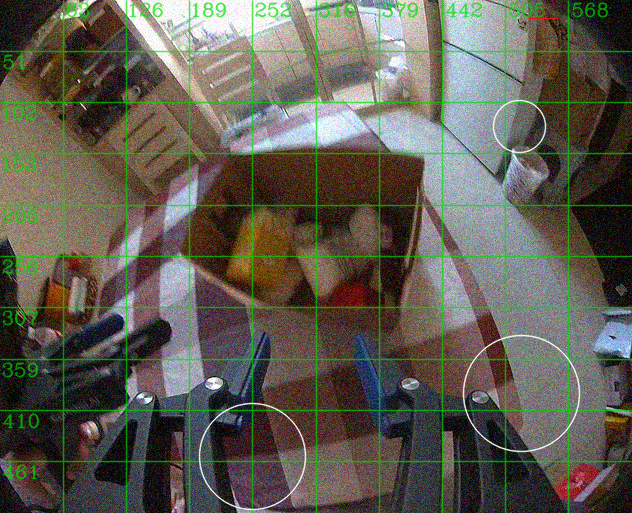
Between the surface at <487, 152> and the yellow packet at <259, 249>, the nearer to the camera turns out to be the yellow packet at <259, 249>.
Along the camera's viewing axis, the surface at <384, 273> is 28 cm out.
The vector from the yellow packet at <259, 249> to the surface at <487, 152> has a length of 149 cm.
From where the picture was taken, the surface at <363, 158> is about 21 cm away.
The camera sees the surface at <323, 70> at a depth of 113 cm.
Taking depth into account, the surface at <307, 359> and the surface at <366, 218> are 20 cm apart.
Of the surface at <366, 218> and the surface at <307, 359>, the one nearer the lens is the surface at <366, 218>.
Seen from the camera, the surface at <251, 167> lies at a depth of 28 cm.
